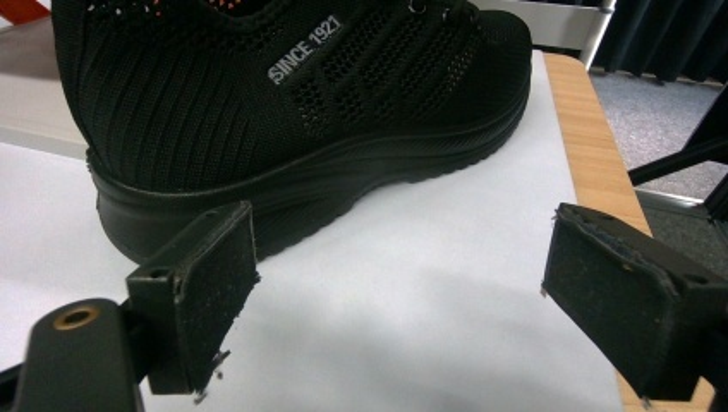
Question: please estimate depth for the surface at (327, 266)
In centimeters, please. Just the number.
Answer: 16.1

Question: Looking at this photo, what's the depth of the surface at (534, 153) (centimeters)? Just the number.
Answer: 23.0

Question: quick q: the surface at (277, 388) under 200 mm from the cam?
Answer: Yes

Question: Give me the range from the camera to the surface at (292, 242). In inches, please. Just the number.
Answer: 6.7

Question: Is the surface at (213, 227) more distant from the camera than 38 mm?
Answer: Yes

